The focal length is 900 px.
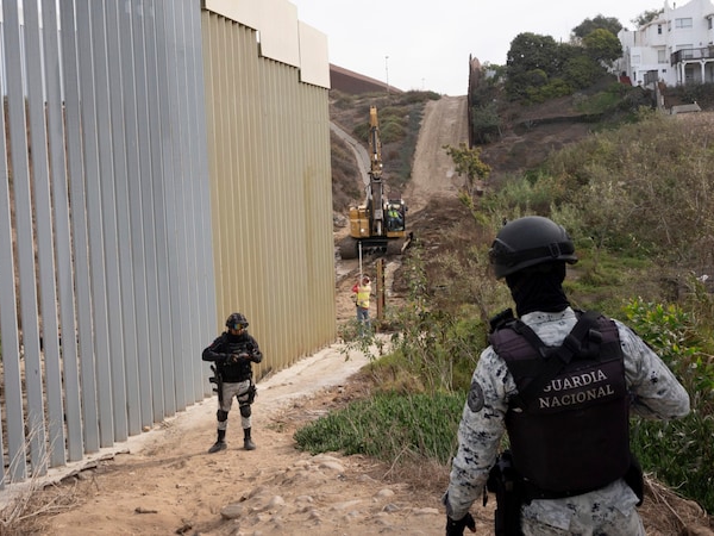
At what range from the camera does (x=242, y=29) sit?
12618 millimetres

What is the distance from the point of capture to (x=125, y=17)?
933 centimetres

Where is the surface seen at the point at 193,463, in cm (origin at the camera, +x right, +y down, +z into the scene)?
(-144, 173, 798)

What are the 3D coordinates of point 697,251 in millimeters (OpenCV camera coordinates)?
(5893, -278, 15292)

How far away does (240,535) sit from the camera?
530 cm

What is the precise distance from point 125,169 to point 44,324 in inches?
81.1

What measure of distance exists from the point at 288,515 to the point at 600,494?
9.58ft

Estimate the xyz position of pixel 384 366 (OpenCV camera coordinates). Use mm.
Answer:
(359, 1255, 11456)

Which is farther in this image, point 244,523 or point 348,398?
point 348,398

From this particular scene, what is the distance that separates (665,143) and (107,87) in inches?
799

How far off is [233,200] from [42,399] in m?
4.96

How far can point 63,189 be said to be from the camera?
8131 millimetres

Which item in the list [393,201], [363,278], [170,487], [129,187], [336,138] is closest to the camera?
[170,487]

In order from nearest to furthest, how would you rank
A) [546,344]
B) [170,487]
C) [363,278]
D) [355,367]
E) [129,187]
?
[546,344]
[170,487]
[129,187]
[355,367]
[363,278]

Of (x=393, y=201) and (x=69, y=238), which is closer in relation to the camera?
(x=69, y=238)

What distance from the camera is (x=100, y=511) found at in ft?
21.5

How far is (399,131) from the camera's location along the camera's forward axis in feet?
178

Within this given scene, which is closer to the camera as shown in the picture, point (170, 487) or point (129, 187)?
point (170, 487)

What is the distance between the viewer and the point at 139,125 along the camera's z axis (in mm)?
9619

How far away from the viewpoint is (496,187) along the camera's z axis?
37.8 metres

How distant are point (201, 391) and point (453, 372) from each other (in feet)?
10.0

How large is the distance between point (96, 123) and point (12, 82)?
1.36 meters

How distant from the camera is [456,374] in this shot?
9.93 metres
